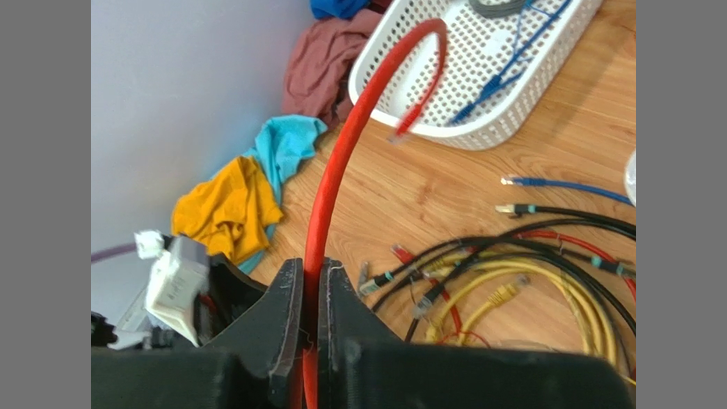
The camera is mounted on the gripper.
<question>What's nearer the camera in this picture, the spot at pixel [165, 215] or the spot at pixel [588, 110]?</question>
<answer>The spot at pixel [588, 110], I think.</answer>
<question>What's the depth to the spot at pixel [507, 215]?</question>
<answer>Maybe 51.7 cm.</answer>
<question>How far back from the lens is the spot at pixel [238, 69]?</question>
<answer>Roughly 74.8 cm from the viewpoint.</answer>
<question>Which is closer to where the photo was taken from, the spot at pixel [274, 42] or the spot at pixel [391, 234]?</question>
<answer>The nearer one is the spot at pixel [391, 234].</answer>
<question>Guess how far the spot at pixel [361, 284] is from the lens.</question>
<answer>Close to 57.1 cm.</answer>
